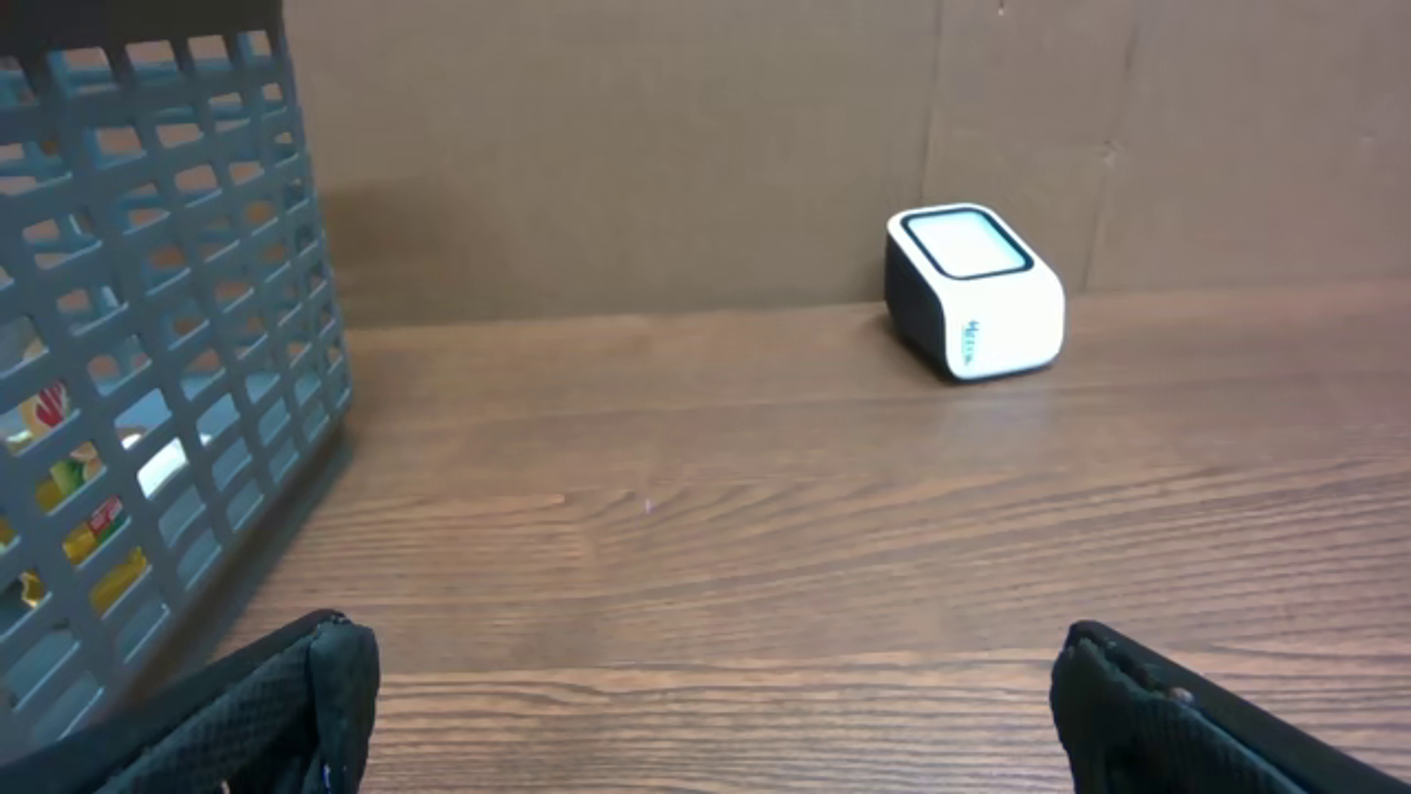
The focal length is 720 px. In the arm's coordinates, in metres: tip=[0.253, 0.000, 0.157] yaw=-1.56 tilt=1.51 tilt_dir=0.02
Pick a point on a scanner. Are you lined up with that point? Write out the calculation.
Scanner: at (971, 292)
Going straight down, the gripper lands: below the picture
Error right in the picture ≈ 0.165 m
Error up in the picture ≈ 0.373 m
Picture right, in the arm's axes = (cos(yaw), sin(yaw)) = (cos(-1.56), sin(-1.56)) = (0.011, -1.000)
Picture up, in the arm's axes = (-sin(yaw), cos(yaw)) = (1.000, 0.011)
Move = error right × picture right + error up × picture up = 0.165 × (0.011, -1.000) + 0.373 × (1.000, 0.011) = (0.375, -0.161) m
New position = tip + move = (0.253, 0.000) + (0.375, -0.161) = (0.628, -0.161) m
Length of the move = √(0.375² + (-0.161)²) = 0.408 m
Lined up (within 0.02 m)? 0.408 ≥ 0.02, so no
